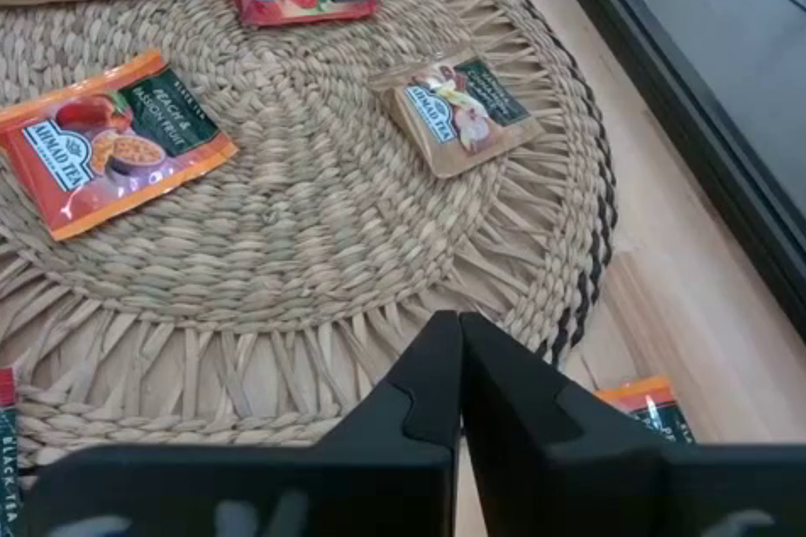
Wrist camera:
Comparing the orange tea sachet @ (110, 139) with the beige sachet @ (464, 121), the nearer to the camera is the orange tea sachet.
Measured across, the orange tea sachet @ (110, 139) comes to seven centimetres.
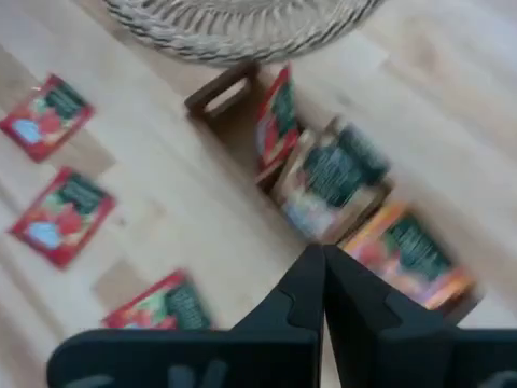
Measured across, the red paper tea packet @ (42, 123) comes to seven centimetres.
